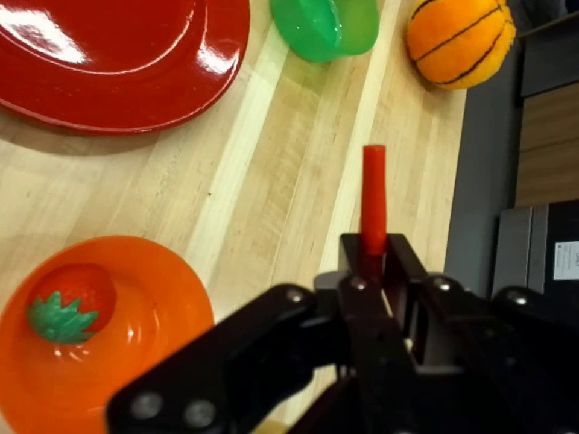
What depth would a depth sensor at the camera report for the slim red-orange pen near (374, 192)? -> 0.158m
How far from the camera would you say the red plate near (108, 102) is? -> 0.289m
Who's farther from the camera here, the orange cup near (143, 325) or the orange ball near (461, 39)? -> the orange ball
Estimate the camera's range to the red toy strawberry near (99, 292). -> 0.241m
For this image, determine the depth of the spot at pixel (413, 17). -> 0.522m
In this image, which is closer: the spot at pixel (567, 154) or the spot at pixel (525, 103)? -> the spot at pixel (567, 154)
